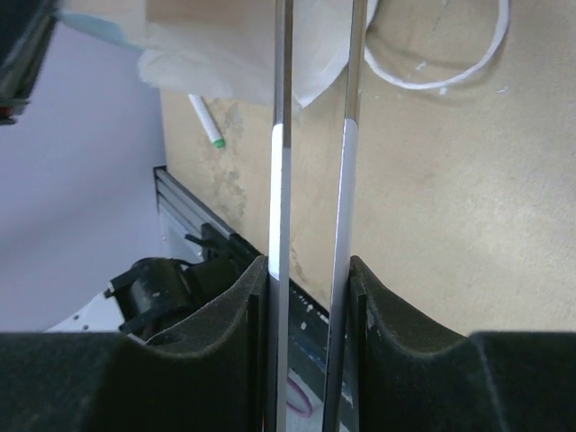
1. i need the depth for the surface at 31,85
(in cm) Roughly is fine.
23
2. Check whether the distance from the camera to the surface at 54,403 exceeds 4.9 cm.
no
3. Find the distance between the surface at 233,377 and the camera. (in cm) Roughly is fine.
6
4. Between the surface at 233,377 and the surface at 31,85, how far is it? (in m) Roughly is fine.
0.24
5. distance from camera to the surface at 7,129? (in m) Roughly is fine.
0.56
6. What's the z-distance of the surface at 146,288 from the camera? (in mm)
428
